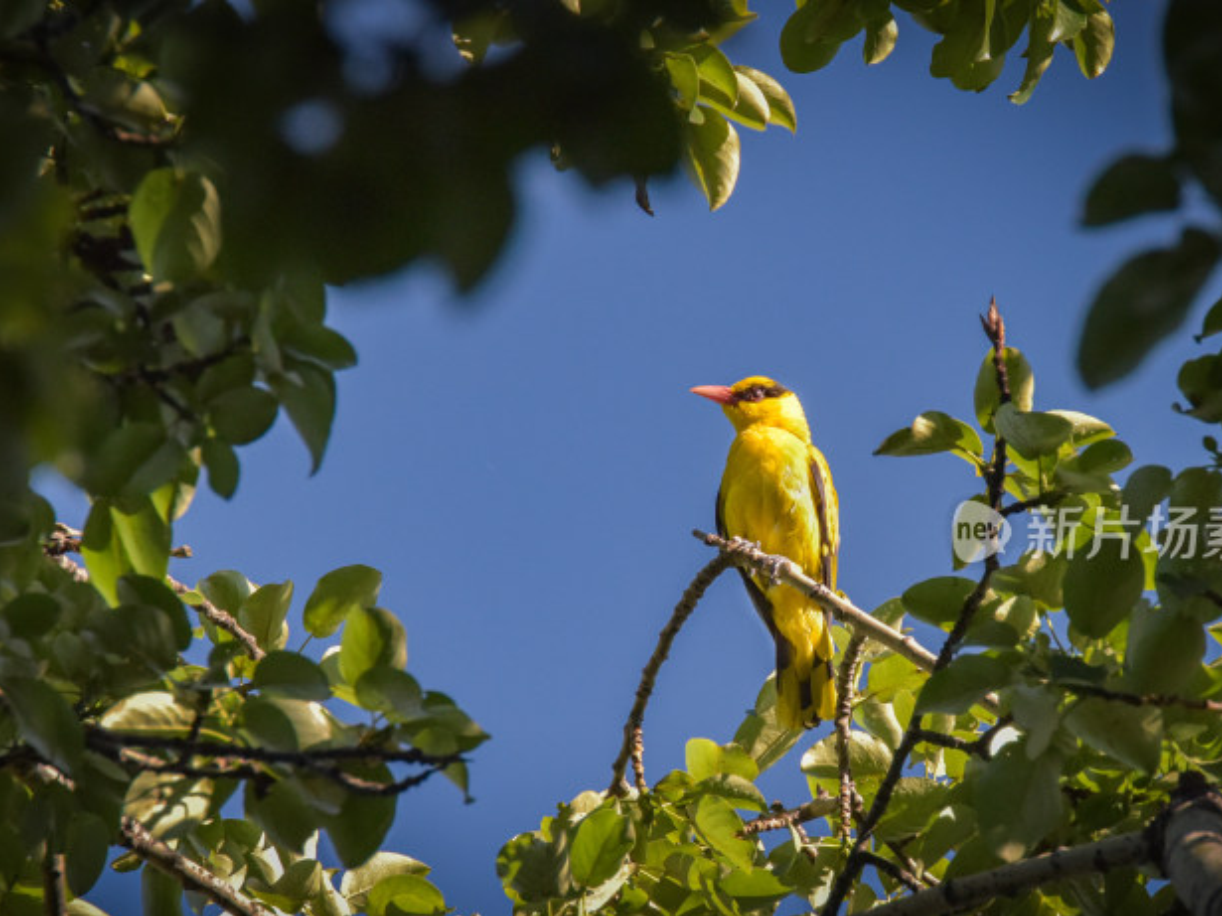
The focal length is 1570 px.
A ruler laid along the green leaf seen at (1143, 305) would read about 3.0 inches.
